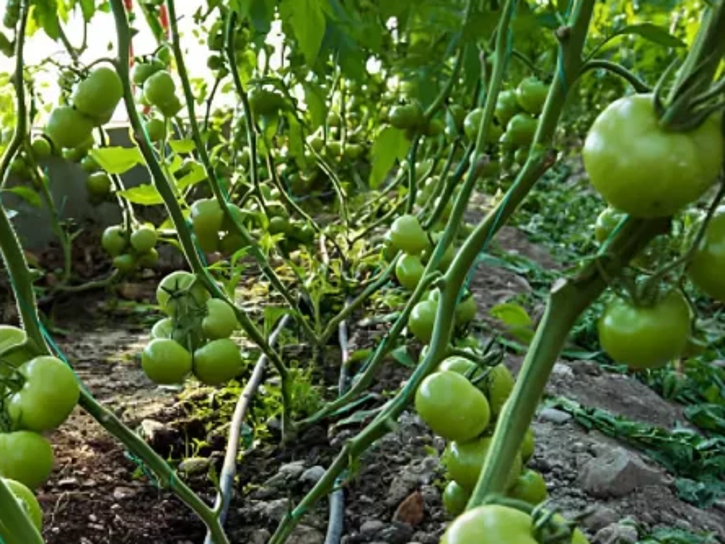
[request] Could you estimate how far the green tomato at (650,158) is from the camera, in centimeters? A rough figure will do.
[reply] 58 cm
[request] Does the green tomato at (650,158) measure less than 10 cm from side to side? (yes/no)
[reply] yes
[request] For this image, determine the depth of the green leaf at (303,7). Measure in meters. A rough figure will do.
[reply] 1.13 m
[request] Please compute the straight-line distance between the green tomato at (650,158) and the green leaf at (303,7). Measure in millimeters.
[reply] 609 mm
